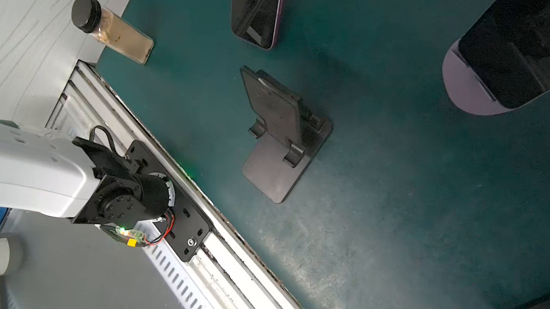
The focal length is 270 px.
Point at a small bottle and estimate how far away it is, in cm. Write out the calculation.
Position in the image: (94, 18)
Endpoints: (103, 43), (119, 17)
Size in the image = sqrt((119 - 103)^2 + (43 - 17)^2) = 31 px
Real size ≈ 4.2 cm
Depth = focal length * real size / size in the image = 270 * 4.2 / 31 = 36.6 cm
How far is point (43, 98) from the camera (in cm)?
53.1
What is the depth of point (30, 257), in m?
0.558
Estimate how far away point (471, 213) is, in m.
0.265
